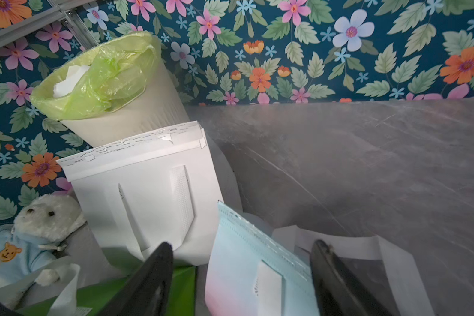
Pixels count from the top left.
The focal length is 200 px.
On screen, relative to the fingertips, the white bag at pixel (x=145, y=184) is higher.
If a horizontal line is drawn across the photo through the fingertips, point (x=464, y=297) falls below it.
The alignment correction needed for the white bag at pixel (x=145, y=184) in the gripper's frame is 14.3 cm to the left and 11.4 cm down.
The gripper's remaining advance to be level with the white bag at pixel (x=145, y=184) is 18.6 cm.
